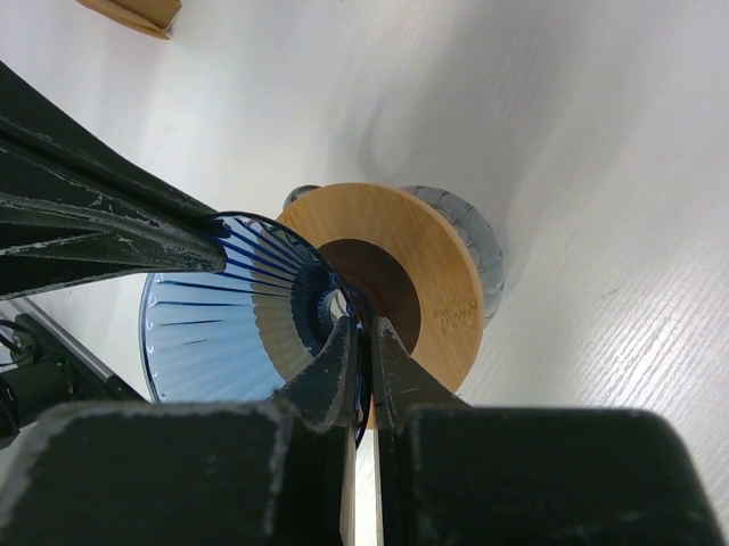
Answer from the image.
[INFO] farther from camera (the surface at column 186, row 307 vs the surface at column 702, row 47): the surface at column 702, row 47
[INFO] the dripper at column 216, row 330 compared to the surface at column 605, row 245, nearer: the dripper at column 216, row 330
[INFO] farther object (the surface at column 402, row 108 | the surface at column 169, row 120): the surface at column 169, row 120
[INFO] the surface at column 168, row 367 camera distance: 170 mm
